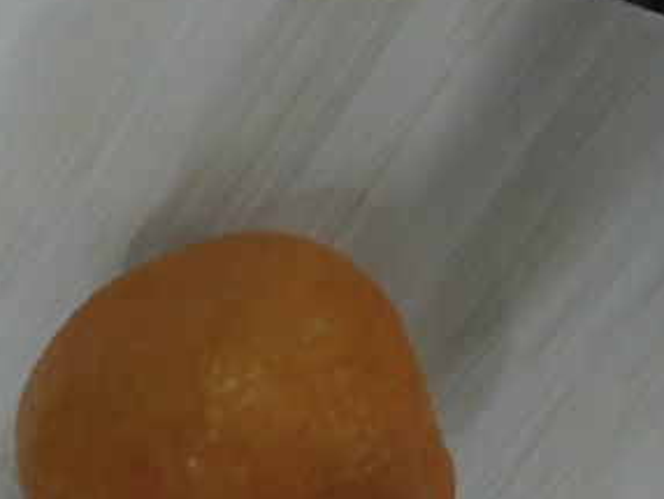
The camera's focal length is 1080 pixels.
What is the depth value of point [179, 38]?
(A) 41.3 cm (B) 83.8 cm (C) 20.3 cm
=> C
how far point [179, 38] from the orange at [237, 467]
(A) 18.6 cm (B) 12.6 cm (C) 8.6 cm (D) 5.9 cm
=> C
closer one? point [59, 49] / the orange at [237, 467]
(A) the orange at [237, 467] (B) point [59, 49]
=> A
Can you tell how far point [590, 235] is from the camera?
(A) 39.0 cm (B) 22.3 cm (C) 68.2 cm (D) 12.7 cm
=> B
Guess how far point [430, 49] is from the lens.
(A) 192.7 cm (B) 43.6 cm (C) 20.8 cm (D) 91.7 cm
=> C
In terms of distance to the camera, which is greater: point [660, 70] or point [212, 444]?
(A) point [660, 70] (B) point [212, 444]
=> A
